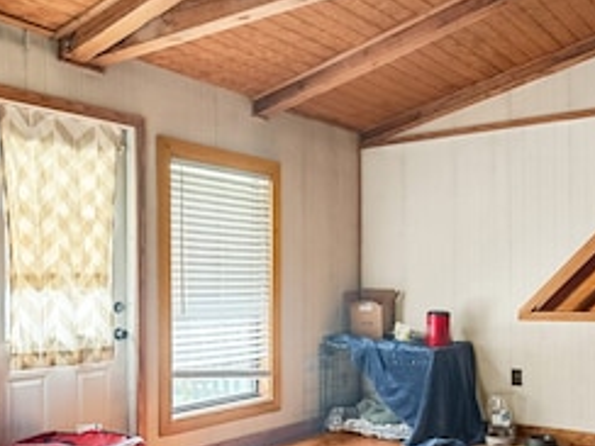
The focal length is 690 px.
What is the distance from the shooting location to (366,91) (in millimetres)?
5114

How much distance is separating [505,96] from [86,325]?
3.45 metres

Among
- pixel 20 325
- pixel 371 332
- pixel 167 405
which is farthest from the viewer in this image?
pixel 371 332

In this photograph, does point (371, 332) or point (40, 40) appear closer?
point (40, 40)

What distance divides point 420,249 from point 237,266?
5.28ft

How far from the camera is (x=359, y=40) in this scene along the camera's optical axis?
4375 mm

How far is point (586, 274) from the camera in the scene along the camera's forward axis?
4.96m

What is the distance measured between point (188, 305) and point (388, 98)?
2.22 meters

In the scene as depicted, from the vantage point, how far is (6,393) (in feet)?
11.2

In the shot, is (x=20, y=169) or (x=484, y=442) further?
(x=484, y=442)

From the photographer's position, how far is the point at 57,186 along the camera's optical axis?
366cm

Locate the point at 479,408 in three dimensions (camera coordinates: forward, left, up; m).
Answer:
(4.98, -1.35, -1.38)

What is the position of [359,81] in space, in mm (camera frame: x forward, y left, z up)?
(4939, -444, 973)

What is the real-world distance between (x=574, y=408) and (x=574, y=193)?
1.51 m

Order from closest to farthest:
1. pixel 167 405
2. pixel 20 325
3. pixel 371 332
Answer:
1. pixel 20 325
2. pixel 167 405
3. pixel 371 332

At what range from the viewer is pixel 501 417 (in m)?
4.81

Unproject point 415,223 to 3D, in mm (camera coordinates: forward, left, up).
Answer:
(5596, -966, -17)

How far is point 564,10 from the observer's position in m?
4.41

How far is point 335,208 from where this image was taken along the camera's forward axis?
18.5ft

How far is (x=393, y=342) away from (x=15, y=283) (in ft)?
9.02

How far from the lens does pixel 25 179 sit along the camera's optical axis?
3.53m

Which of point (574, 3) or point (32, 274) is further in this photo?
point (574, 3)

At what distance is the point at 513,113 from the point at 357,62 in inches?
56.9
